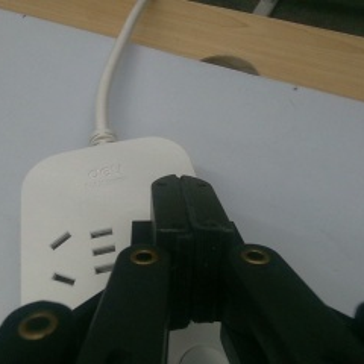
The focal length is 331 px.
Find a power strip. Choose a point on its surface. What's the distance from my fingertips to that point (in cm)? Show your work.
Where the fingertips would meet: pixel (168, 201), depth ≈ 11.2 cm
Power strip: pixel (79, 205), depth ≈ 11.9 cm
Ahead = object depth - fingertip depth = 11.9 - 11.2 = 0.7 cm
Right of the fingertips ≈ -3.1 cm
Down from the fingertips ≈ 0.2 cm
Straight-line distance = √(ahead² + right² + down²) = √(0.7² + (-3.1)² + 0.2²) = 3.2 cm
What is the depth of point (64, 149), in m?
0.173
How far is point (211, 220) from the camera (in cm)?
7.8
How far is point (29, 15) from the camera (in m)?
0.262
